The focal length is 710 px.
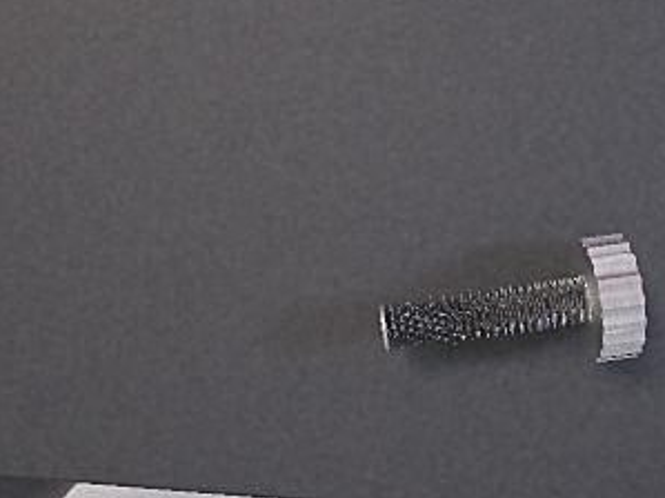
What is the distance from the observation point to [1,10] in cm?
17.4

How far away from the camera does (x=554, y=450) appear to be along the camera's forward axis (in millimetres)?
178

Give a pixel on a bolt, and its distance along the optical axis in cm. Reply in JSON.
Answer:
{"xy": [581, 299], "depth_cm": 15.2}

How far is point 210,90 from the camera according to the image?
17.2 cm

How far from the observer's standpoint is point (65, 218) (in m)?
0.181

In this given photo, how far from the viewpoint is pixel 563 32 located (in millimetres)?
161

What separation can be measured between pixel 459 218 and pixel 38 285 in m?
0.105

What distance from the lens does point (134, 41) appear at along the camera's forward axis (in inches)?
6.78

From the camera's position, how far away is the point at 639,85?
16.1cm

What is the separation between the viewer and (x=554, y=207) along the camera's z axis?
16.8 centimetres

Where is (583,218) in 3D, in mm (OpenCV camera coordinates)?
(62, -7, 168)

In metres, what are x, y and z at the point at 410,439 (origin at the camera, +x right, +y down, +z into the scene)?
(0.020, 0.049, 0.182)
